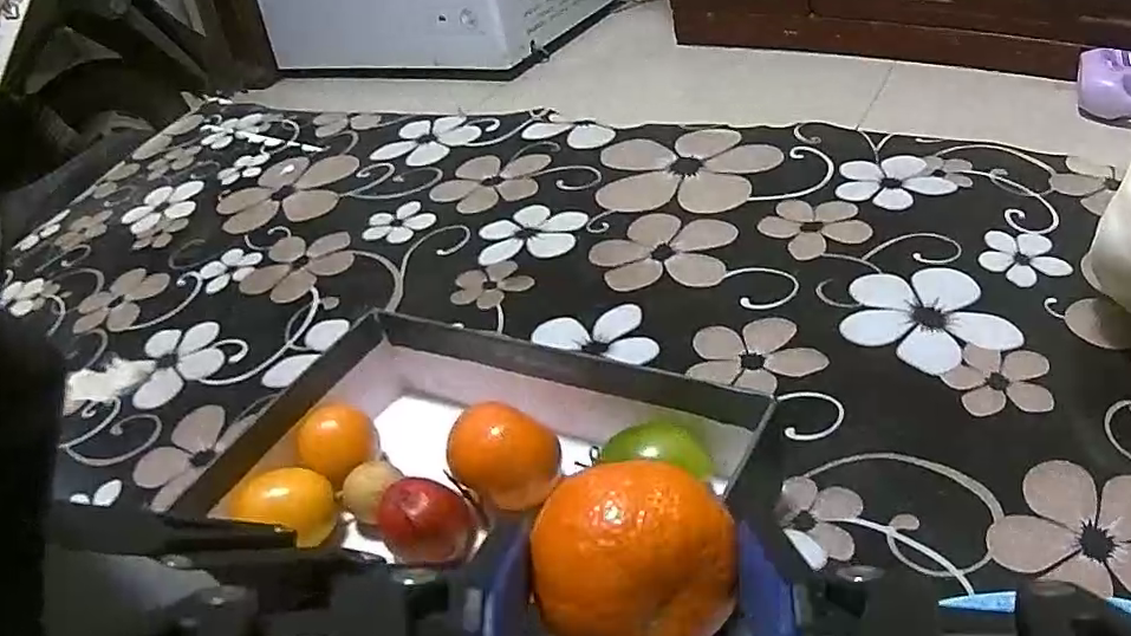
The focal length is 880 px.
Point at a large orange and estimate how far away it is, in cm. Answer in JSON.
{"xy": [630, 545], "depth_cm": 14.0}
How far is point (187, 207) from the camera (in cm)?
57.0
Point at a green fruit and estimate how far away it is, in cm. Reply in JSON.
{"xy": [657, 433], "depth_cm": 28.5}
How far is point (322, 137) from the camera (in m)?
0.621
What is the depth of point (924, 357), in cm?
33.5
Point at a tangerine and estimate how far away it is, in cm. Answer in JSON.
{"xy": [499, 454], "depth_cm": 27.9}
